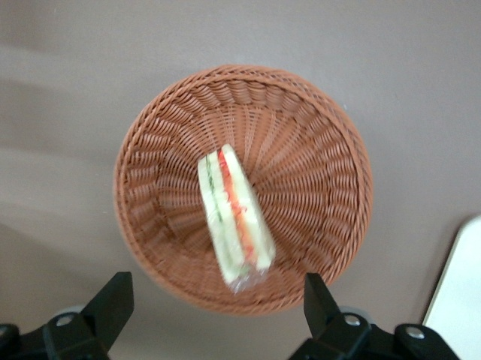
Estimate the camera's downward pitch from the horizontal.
79 deg.
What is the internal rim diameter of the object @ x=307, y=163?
10.8 in.
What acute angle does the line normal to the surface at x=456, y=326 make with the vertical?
0 deg.
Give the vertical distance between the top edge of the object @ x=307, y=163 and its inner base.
1.9 in.
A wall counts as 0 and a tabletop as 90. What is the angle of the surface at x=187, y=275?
36 deg.
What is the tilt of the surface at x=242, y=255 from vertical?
54 deg.
